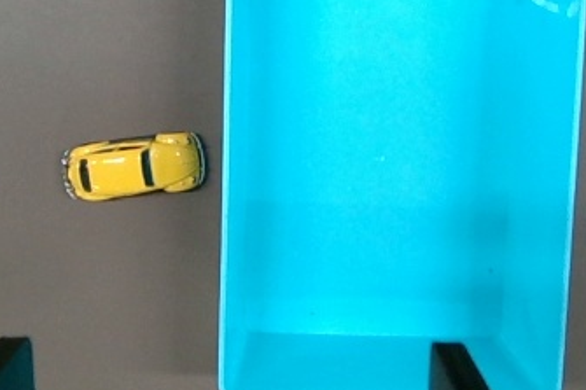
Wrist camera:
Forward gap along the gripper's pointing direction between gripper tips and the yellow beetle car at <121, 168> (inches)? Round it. 14 inches.
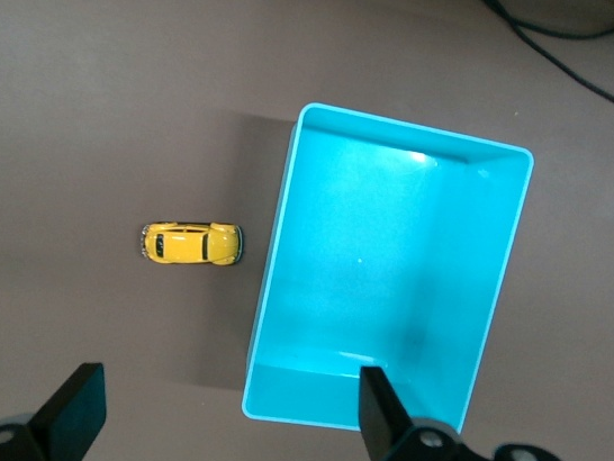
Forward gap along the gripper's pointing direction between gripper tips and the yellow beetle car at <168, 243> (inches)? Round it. 12 inches.
